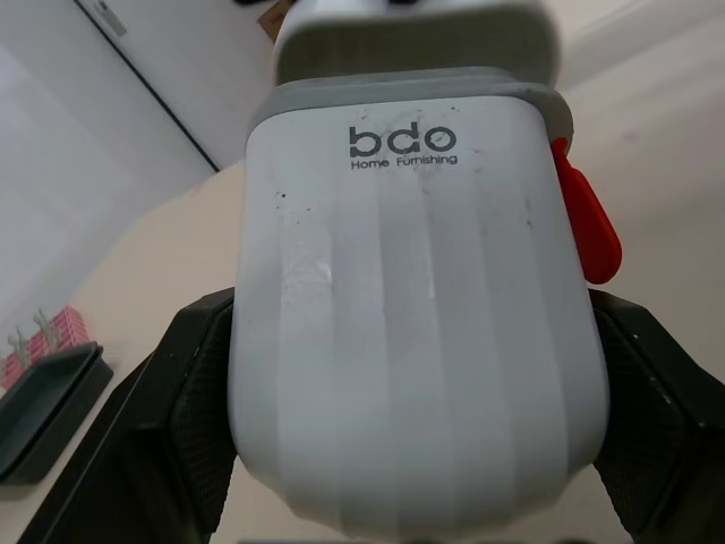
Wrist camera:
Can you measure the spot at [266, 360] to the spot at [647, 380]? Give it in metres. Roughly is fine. Looks like 0.06 metres.
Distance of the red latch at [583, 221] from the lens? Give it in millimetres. 84 millimetres or so.
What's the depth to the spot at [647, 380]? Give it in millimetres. Approximately 63 millimetres.
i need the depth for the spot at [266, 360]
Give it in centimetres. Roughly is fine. The spot at [266, 360] sits about 7 centimetres away.
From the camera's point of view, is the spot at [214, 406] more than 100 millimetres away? No.
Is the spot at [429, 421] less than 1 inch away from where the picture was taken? No.
